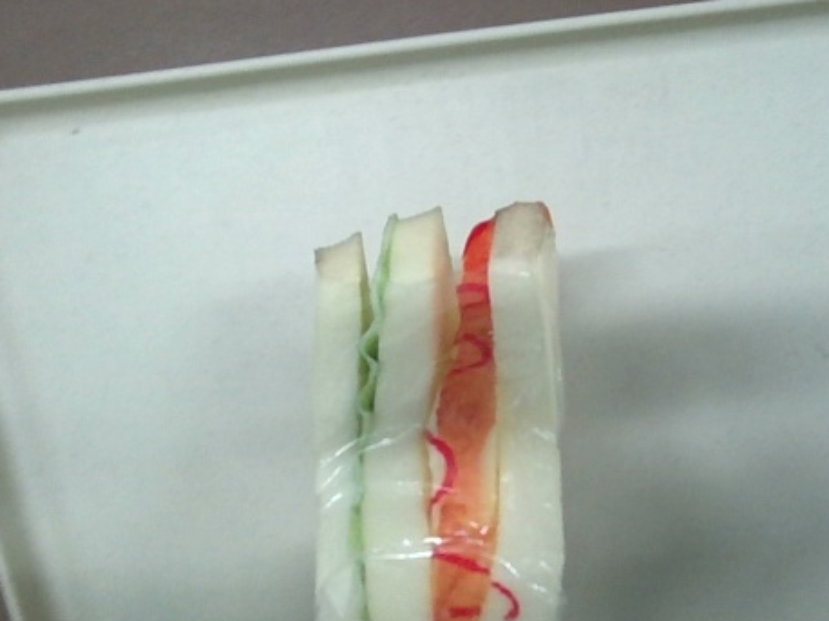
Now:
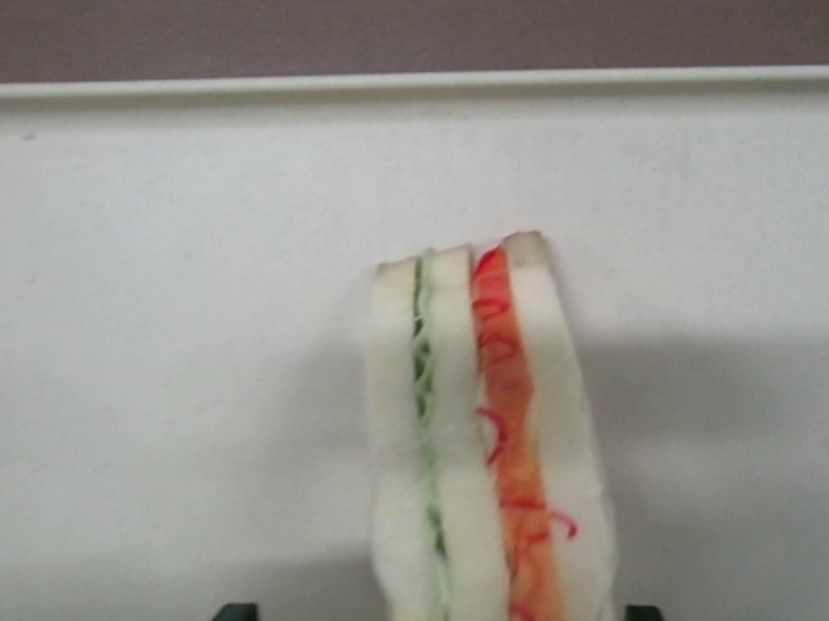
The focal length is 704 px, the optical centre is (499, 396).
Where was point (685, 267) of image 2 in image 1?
[673, 194]
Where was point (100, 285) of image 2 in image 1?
[148, 258]
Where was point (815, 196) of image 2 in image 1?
[789, 117]
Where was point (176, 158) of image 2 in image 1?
[205, 137]
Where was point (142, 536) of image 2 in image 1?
[204, 483]
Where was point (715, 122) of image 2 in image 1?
[690, 57]
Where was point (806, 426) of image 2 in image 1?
[798, 333]
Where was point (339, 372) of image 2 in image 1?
hidden
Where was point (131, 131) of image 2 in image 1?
[163, 116]
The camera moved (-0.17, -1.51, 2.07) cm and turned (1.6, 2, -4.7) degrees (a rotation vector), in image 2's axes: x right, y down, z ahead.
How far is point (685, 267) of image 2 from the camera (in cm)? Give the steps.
Match in image 1: (673, 194)
Lens distortion: small
Without the rotation = (673, 194) rotated by (-1.6, -2, 4.7) degrees = (661, 230)
Parallax in y = 230 − 267 = -37 px
Pixels from centre = 230 − 396 = -166 px
Depth = (focal length × move down − pixels from centre × move ahead) ÷ parallax = (704 × (-1.51) − (-166) × 2.07) ÷ (-37) = (-1063.04 − (-343.62)) ÷ (-37) = -719.42 ÷ (-37) = 19.4 cm
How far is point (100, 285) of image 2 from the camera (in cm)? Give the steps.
Match in image 1: (148, 258)
Lens distortion: small
Without the rotation = (148, 258) rotated by (-1.6, -2, 4.7) degrees = (131, 246)
Parallax in y = 246 − 285 = -39 px
Pixels from centre = 246 − 396 = -150 px
Depth = (focal length × move down − pixels from centre × move ahead) ÷ parallax = (704 × (-1.51) − (-150) × 2.07) ÷ (-39) = (-1063.04 − (-310.5)) ÷ (-39) = -752.54 ÷ (-39) = 19.3 cm
